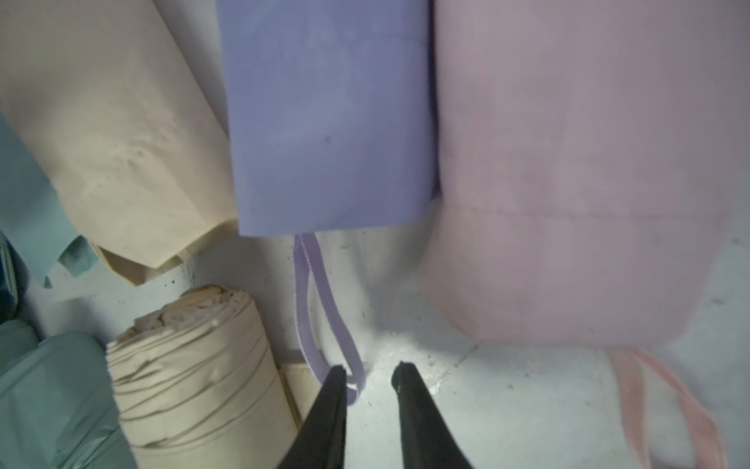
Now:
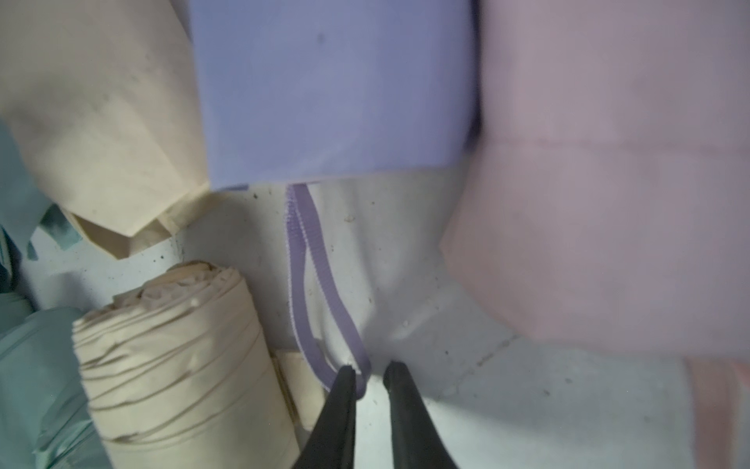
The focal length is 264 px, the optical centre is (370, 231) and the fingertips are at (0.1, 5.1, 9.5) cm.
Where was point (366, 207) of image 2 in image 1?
[358, 236]
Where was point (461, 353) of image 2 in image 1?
[441, 357]
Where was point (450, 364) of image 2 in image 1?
[432, 366]
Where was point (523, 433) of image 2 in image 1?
[494, 422]
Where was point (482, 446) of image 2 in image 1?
[462, 436]
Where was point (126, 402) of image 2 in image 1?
[157, 411]
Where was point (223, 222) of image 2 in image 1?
[232, 249]
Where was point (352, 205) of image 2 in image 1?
[346, 235]
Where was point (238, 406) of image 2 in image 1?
[252, 411]
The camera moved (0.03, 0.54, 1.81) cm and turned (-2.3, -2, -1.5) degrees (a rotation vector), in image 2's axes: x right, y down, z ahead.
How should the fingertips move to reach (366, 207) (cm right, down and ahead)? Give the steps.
Same point in image 1: (358, 236)
Lens distortion: small
Without the rotation = (358, 236) rotated by (2.3, 2, 1.5) degrees = (367, 225)
Shift in y = 225 − 207 = 18 px
Pixels from centre = 225 − 231 = -6 px
Depth = (focal length × move down − pixels from centre × move ahead) ÷ shift = (264 × 0.54 − (-6) × 1.81) ÷ 18 = (142.56 − (-10.86)) ÷ 18 = 153.42 ÷ 18 = 8.5 cm
Right of the camera = (x − centre x) × depth ÷ focal length = (366 − 370) × 8.5 ÷ 264 = -0.1 cm
Down from the camera = (y − centre y) × depth ÷ focal length = (207 − 231) × 8.5 ÷ 264 = -0.8 cm
Offset = (right, down, depth) − fingertips = (-0.1, -0.8, 8.5) − (0.1, 5.1, 9.5) = (-0.2, -5.9, -1.0) cm
Is that point where the fingertips would close? no
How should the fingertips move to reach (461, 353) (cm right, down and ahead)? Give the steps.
Same point in image 1: (441, 357)
Lens distortion: small
Without the rotation = (441, 357) rotated by (2.3, 2, 1.5) degrees = (446, 347)
Shift in x = 446 − 461 = -15 px
Pixels from centre = 446 − 370 = 76 px
Depth = (focal length × move right − pixels from centre × move ahead) ÷ shift = (264 × 0.03 − 76 × 1.81) ÷ (-15) = (7.92 − 137.56) ÷ (-15) = -129.64 ÷ (-15) = 8.6 cm
Right of the camera ≈ 3.0 cm
Down from the camera ≈ 3.8 cm
Offset = (right, down, depth) − fingertips = (3.0, 3.8, 8.6) − (0.1, 5.1, 9.5) = (2.9, -1.3, -0.9) cm
Is that point where the fingertips would close? maybe
